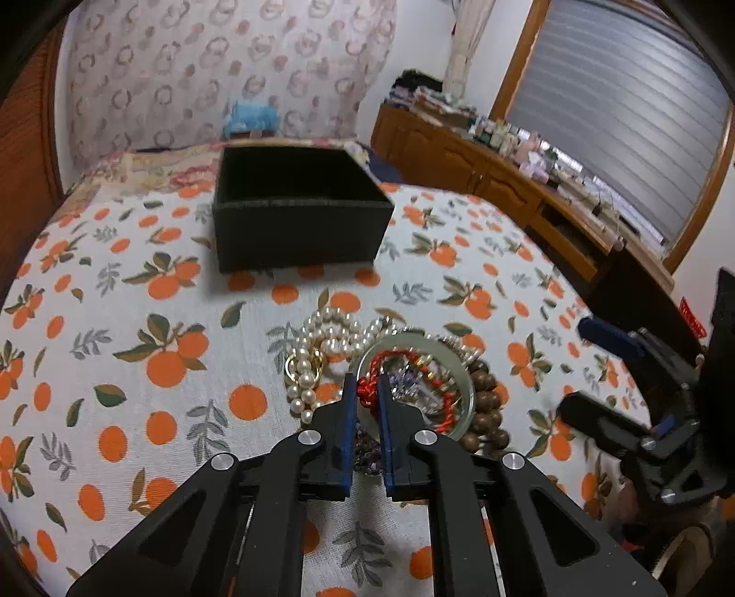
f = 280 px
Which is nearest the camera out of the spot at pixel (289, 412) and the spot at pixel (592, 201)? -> The spot at pixel (289, 412).
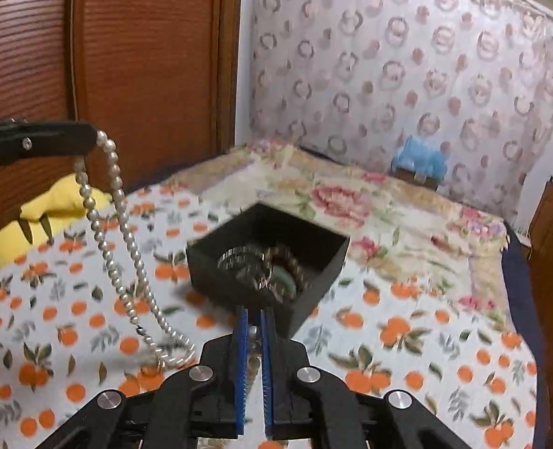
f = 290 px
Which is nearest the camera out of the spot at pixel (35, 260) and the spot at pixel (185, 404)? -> The spot at pixel (185, 404).
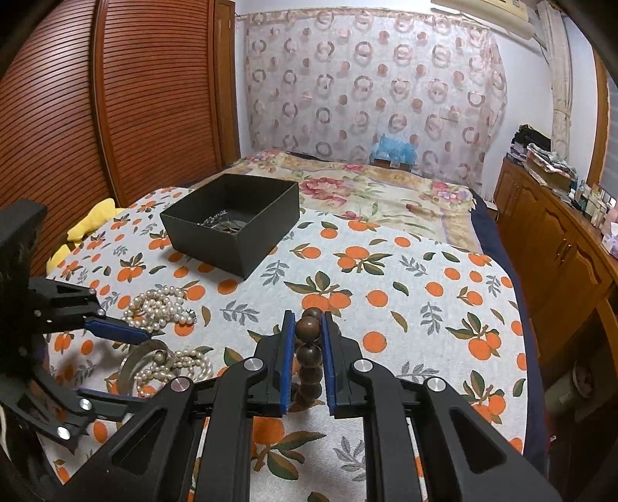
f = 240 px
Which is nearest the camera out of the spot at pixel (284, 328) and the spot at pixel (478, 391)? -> The spot at pixel (284, 328).
